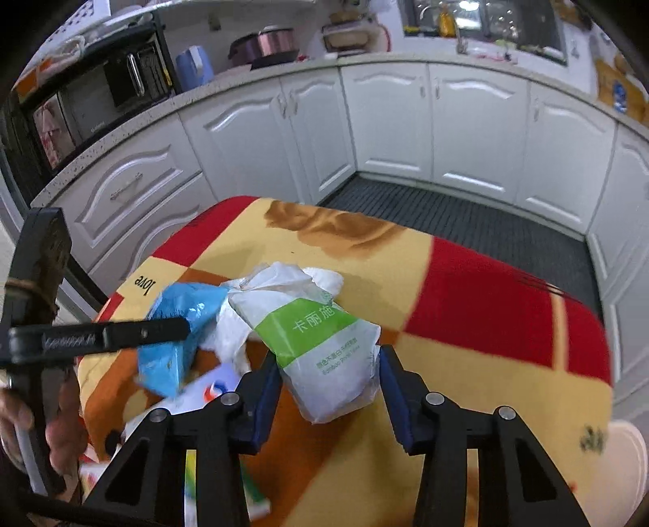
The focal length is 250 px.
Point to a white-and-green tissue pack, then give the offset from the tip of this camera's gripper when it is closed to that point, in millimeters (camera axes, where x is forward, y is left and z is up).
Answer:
[324,349], offset (-26, 2, 11)

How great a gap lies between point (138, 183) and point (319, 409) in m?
0.704

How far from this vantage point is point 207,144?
607mm

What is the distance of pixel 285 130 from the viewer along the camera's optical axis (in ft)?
2.745

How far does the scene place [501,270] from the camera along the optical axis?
186mm

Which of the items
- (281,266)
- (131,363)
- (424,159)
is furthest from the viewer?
(424,159)

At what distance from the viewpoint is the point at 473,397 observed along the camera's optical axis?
12.8cm

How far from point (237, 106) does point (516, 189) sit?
123.9 centimetres

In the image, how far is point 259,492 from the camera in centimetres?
10.0

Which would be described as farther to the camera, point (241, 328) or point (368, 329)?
point (241, 328)

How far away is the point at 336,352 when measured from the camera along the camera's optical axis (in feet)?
0.342

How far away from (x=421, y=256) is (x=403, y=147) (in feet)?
3.846

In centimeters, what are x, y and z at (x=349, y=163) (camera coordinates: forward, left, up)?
(129.7, -13.1, 70.7)

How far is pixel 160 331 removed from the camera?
14.5cm

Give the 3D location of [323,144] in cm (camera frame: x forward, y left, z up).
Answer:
(105.4, 1.4, 68.5)

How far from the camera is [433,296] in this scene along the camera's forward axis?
0.184m

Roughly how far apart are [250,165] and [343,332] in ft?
2.785

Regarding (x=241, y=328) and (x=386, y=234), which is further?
(x=386, y=234)
